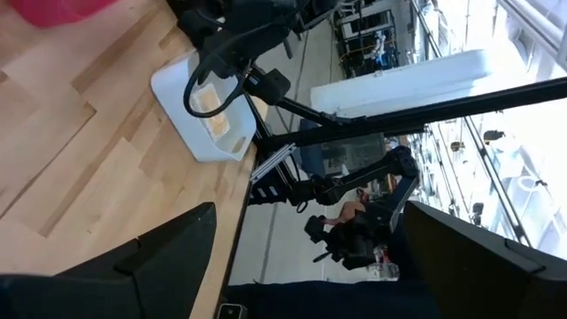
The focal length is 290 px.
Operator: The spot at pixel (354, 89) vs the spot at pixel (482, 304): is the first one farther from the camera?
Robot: yes
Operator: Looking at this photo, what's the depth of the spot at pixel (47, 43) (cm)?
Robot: 32.6 centimeters
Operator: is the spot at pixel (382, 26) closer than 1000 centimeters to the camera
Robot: yes
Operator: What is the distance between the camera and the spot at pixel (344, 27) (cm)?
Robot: 518.5 centimeters
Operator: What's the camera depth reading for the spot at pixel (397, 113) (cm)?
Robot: 67.1 centimeters
